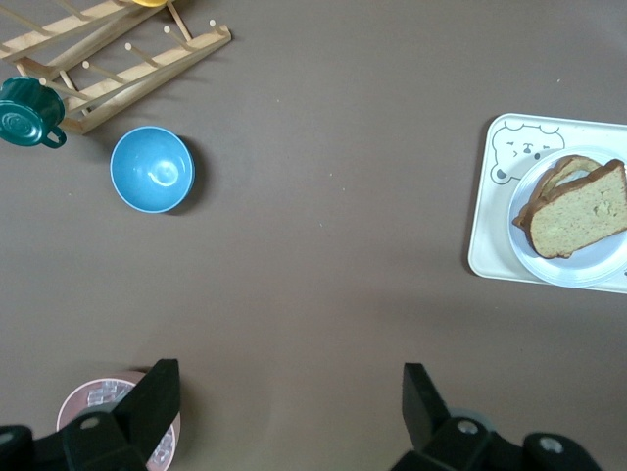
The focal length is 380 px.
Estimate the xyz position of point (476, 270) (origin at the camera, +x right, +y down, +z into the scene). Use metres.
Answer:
(0.267, 0.051, 0.631)

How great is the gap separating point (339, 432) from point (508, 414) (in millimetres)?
299

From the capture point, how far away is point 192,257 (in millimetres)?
662

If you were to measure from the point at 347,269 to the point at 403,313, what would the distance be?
12.3 centimetres

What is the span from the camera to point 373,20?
60.4 centimetres

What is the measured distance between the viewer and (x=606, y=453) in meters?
0.656

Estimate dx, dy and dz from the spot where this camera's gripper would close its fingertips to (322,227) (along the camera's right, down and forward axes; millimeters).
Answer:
(21, -84, 479)

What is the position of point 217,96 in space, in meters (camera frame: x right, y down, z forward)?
(-0.166, -0.238, 0.629)

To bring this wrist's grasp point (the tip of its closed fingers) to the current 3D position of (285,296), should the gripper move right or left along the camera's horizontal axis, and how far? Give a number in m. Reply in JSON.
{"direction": "left", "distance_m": 0.043}

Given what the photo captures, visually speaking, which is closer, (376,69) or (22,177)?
(376,69)

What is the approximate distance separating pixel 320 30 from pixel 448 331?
542mm

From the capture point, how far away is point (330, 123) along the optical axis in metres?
0.624

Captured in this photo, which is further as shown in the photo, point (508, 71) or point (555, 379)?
point (555, 379)

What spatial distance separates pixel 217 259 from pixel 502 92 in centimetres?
54.4

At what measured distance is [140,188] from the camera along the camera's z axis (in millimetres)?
628

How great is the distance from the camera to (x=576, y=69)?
594mm

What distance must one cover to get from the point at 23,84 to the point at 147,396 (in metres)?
0.566

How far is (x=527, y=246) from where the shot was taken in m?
0.590

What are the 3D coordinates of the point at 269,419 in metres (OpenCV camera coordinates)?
(-0.085, 0.325, 0.686)

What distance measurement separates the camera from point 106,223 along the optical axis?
66.3 cm

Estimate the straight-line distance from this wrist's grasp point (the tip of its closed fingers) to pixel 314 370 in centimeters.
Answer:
53.5

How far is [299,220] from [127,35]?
16.54 inches

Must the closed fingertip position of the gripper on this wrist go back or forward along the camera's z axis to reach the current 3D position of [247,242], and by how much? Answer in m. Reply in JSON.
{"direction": "forward", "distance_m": 0.489}

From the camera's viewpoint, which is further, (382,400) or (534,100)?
(382,400)

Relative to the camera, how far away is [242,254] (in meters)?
0.656
